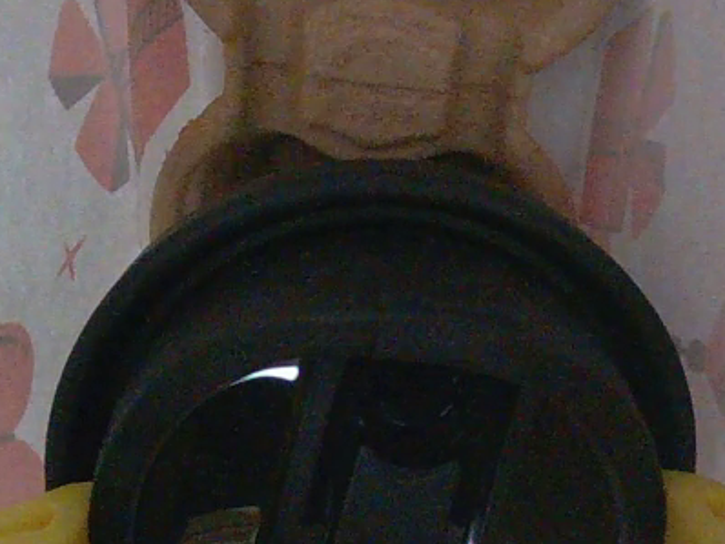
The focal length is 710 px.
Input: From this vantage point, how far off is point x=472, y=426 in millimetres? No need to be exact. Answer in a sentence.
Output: The depth of point x=472, y=426 is 78 millimeters.
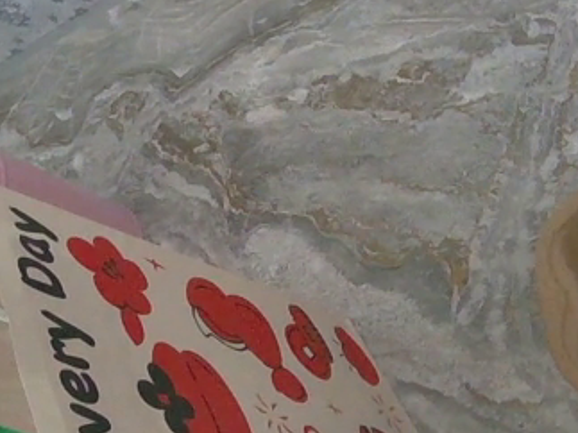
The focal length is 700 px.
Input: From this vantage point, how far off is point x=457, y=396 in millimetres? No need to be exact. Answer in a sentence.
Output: The depth of point x=457, y=396 is 390 millimeters.
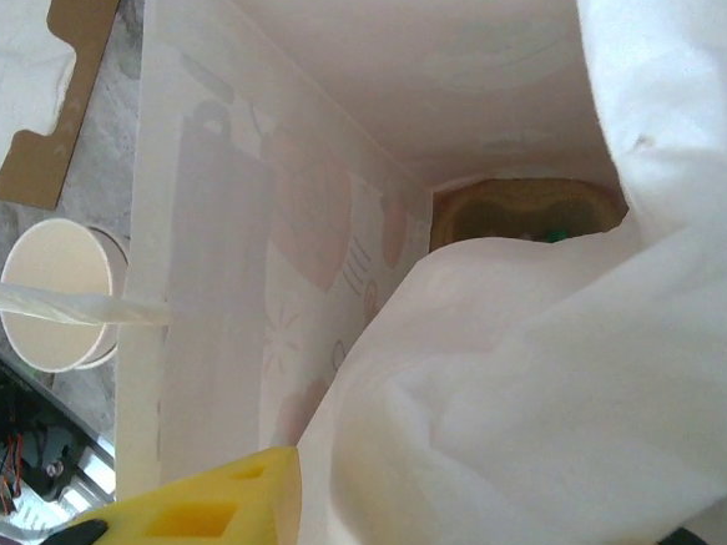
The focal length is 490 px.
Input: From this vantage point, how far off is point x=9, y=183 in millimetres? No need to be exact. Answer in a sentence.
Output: The depth of point x=9, y=183 is 405 millimeters.
